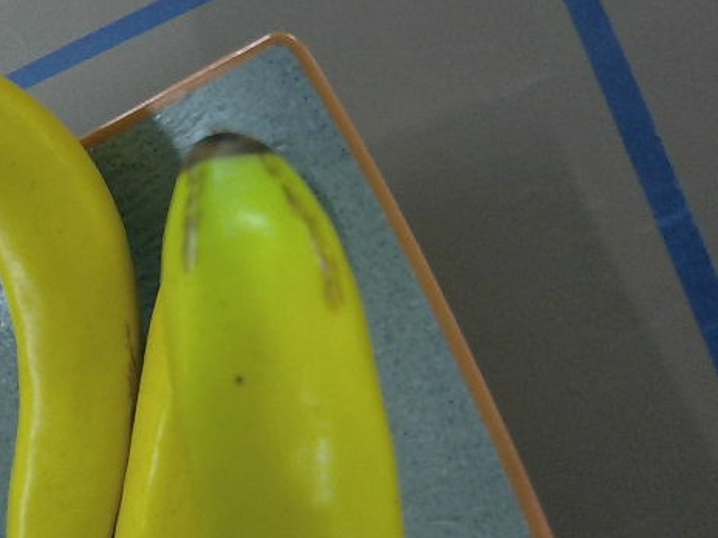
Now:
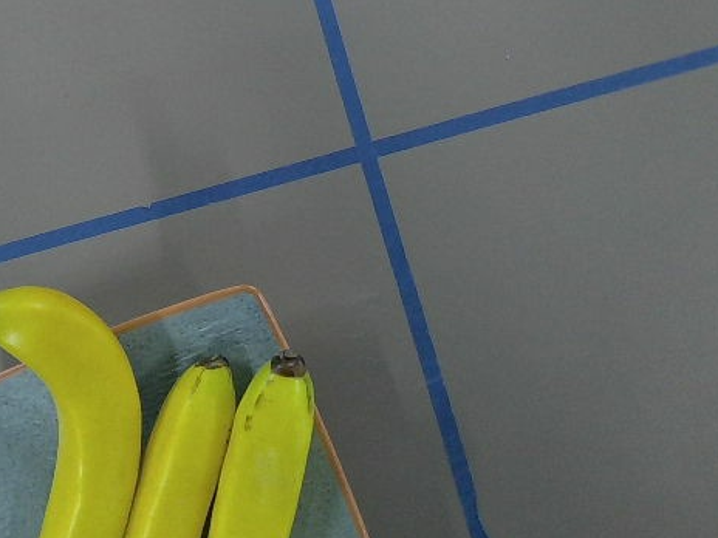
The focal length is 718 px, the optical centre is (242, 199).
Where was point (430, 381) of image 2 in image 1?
[666, 219]
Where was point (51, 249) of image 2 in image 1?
[59, 74]
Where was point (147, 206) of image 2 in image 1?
out of view
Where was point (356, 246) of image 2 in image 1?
[508, 0]
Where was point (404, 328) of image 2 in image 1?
[607, 129]
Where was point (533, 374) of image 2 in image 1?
out of view
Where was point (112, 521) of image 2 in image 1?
[86, 434]
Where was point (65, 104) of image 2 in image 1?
out of view
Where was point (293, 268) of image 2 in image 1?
[399, 52]
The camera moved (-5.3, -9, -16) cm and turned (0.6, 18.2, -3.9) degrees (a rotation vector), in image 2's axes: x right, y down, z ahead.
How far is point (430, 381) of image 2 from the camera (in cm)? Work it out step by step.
In image 1: (666, 219)
Lens distortion: small
With the camera's turn undone = (666, 219) rotated by (-0.6, -18.2, 3.9) degrees = (397, 242)
Disparity in y = 242 − 381 = -139 px
Pixels from centre = 242 − 199 = 43 px
Depth = (focal length × move down − pixels from centre × move ahead) ÷ disparity = (718 × (-9) − 43 × (-16)) ÷ (-139) = (-6462 − (-688)) ÷ (-139) = -5774 ÷ (-139) = 41.5 cm
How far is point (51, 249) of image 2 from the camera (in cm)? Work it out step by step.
In image 1: (59, 74)
Lens distortion: small
With the camera's turn undone = (59, 74) rotated by (-0.6, -18.2, 3.9) degrees = (-204, 42)
Disparity in x = -204 − 51 = -255 px
Pixels from centre = -204 − 242 = -446 px
Depth = (focal length × move right − pixels from centre × move ahead) ÷ disparity = (718 × (-5.3) − (-446) × (-16)) ÷ (-255) = (-3805.4 − 7136) ÷ (-255) = -10941.4 ÷ (-255) = 42.9 cm
